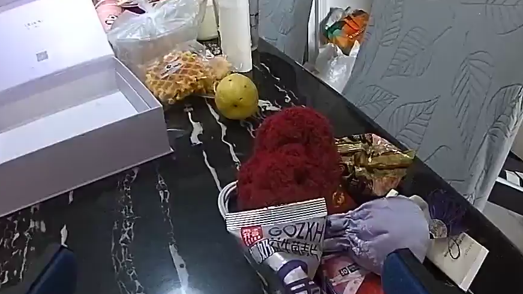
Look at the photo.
Which way could the yellow fruit at (236,93) slide in the image and risk hitting the lilac drawstring pouch, left or right?
A) right B) left
A)

If the arm must stay on the far side of the lilac drawstring pouch from the yellow fruit at (236,93), which side of the lilac drawstring pouch should it be on, right or left?
A) right B) left
A)

Which vertical line of a 3x3 composition grid lies farther from the open white box at (65,119): right or left?
A) right B) left
A)

If depth is the z coordinate along the optical axis, pointing away from the lens, is the depth of the silver-purple snack packet at (301,287) higher than that of the yellow fruit at (236,93)?
A) no B) yes
A)

Starting from the centre of the picture, which direction leads toward the bag at (173,77), left or right?
A) right B) left
B)

